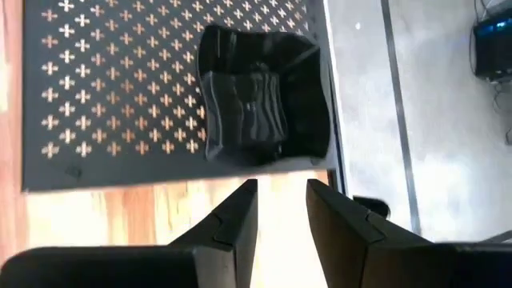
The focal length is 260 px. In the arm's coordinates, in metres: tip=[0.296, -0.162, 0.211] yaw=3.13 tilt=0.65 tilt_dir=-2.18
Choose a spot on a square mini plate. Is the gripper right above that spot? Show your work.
Square mini plate: at (260, 95)
Spot straight below the gripper: (197, 187)
Offset right in the picture ≈ 0.020 m
Offset up in the picture ≈ 0.068 m
Picture right, in the arm's axes = (cos(yaw), sin(yaw)) = (cos(3.13), sin(3.13)) = (-1.000, 0.012)
Picture up, in the arm's axes = (-sin(yaw), cos(yaw)) = (-0.012, -1.000)
Move = offset right × picture right + offset up × picture up = 0.020 × (-1.000, 0.012) + 0.068 × (-0.012, -1.000) = (-0.021, -0.068) m
Target = tip + move = (0.296, -0.162) + (-0.021, -0.068) = (0.275, -0.230) m
Distance to move = √((-0.021)² + (-0.068)²) = 0.071 m
Lined up (within 0.02 m)? 0.071 ≥ 0.02, so no
